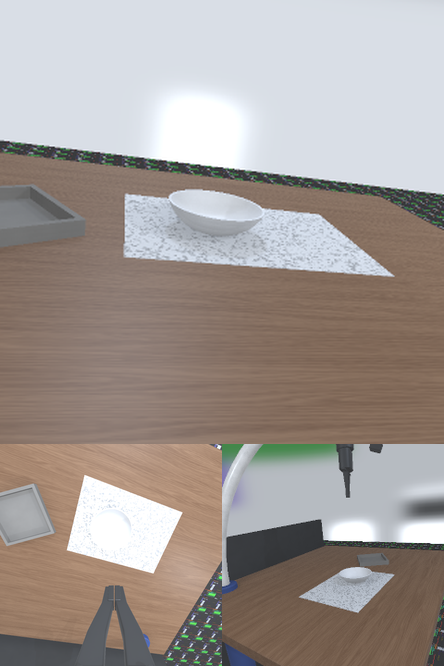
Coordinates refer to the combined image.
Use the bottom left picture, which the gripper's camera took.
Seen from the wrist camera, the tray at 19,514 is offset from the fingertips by 24.9 centimetres to the left.
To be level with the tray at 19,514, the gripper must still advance 26.5 centimetres.
